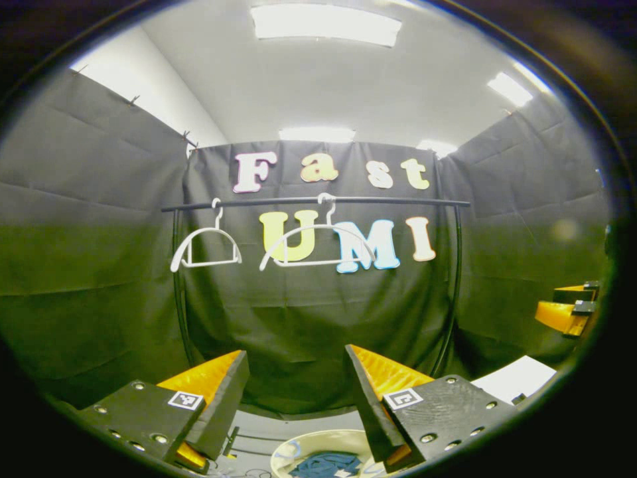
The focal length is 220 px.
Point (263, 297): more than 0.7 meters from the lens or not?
yep
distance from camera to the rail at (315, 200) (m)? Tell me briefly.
Roughly 0.547 meters.
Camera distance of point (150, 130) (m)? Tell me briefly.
0.828 meters, roughly.
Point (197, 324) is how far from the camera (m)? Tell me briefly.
Somewhere near 1.001 meters.
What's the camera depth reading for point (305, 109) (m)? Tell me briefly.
Maybe 2.162 meters.
